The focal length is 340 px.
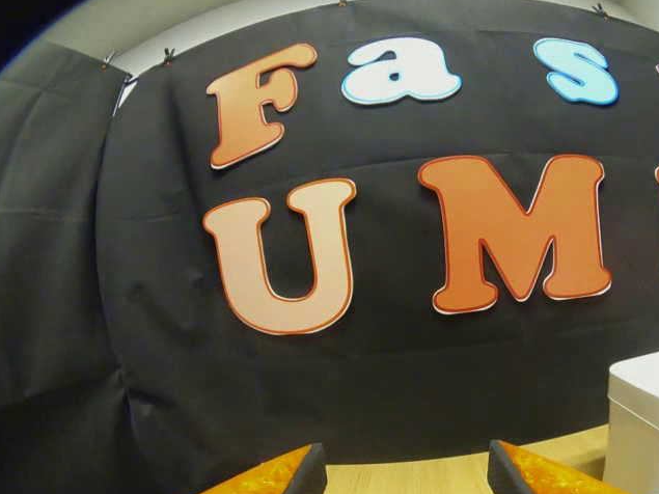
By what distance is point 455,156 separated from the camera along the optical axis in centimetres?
54.8

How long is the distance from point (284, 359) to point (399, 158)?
0.474 m

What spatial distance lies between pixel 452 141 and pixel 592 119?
30.8 centimetres

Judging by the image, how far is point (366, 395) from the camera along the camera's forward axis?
0.553 metres

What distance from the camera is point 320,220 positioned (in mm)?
600

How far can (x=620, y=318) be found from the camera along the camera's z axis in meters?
0.438

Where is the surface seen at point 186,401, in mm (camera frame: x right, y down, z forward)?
(-335, 353, 608)

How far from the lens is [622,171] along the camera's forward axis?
44.4cm

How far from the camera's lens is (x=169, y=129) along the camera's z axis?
735 millimetres

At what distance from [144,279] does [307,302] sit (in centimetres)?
37.1

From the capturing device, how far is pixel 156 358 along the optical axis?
24.05 inches

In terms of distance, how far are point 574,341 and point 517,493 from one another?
22.32 inches

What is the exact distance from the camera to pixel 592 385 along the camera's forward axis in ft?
1.460

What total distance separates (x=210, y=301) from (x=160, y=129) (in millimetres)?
515

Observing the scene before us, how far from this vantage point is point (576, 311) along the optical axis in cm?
47.1

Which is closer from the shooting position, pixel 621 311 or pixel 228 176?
pixel 621 311

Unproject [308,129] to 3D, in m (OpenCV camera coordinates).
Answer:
(-0.052, -0.270, 0.634)

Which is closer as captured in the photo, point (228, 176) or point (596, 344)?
point (596, 344)

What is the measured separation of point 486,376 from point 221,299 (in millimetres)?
547

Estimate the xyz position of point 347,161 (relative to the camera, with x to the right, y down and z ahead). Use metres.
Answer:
(0.026, -0.182, 0.602)
